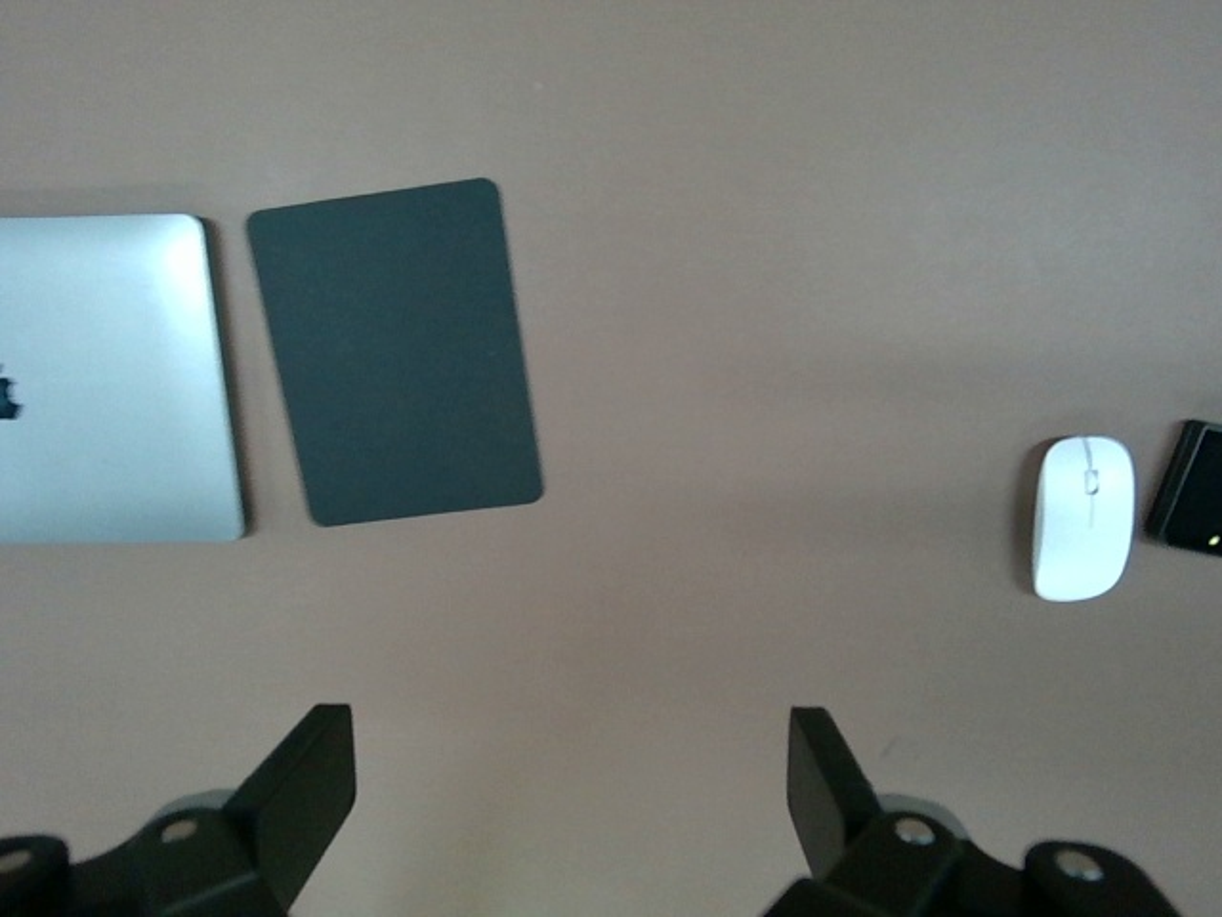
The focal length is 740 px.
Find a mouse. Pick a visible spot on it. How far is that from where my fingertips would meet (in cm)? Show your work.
Where the fingertips would meet: pixel (570, 746), depth: about 16.4 cm
Mouse: pixel (1083, 516), depth: about 47.1 cm
Forward = object depth - fingertip depth = 47.1 - 16.4 = 30.7 cm
Right of the fingertips: about 31.0 cm
Down from the fingertips: about -3.0 cm
Distance = sqrt(forward^2 + right^2 + down^2) = sqrt(30.7^2 + 31.0^2 + (-3.0)^2) = 43.7 cm
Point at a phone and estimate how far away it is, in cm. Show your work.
Pixel: (1194, 512)
Opposite edges: (1182, 425), (1182, 549)
Apparent size = 549 - 425 = 124 px
Physical size: about 8.2 cm
Depth = focal length * physical size / apparent size = 740 * 8.2 / 124 = 48.9 cm
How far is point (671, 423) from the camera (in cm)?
48.6
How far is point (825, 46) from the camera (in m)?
0.435
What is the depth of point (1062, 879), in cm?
9.3
